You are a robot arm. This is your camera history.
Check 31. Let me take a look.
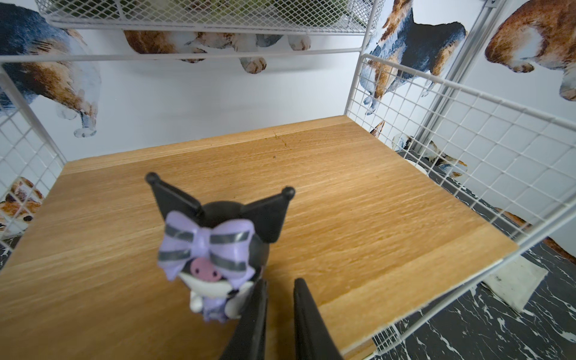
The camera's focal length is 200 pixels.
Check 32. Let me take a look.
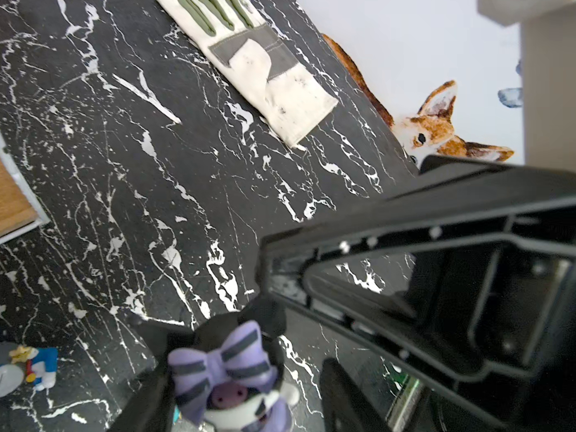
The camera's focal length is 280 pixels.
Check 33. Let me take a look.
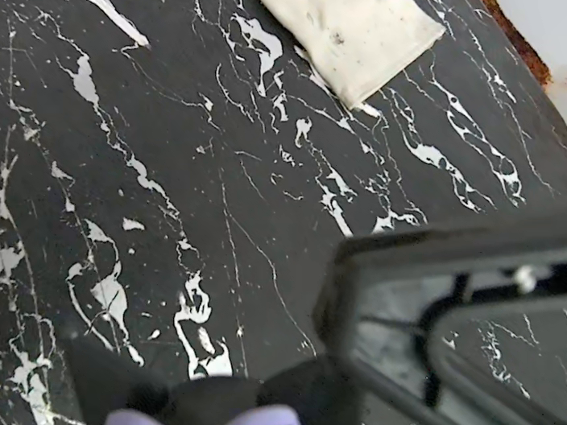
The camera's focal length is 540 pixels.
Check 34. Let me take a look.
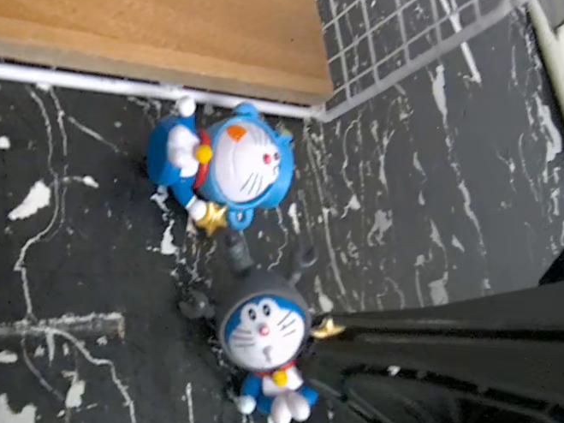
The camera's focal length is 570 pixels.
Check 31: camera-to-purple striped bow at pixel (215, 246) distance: 6.3 centimeters
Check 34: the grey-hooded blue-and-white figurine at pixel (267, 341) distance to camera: 16.4 centimeters
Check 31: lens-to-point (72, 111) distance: 32.2 centimeters
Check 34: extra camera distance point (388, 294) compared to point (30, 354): 12.3 centimeters
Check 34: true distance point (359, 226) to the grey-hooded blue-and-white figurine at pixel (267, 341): 10.8 centimeters
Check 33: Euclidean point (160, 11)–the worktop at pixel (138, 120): 7.6 centimeters
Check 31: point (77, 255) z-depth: 11.3 centimeters
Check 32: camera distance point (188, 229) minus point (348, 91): -22.6 centimeters
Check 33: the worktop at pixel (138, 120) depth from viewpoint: 28.6 centimeters
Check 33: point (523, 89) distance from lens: 48.9 centimeters
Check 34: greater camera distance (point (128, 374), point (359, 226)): Point (359, 226)
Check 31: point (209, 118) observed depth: 40.8 centimeters
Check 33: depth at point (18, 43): 26.5 centimeters
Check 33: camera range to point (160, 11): 31.9 centimeters
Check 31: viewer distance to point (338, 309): 10.0 centimeters
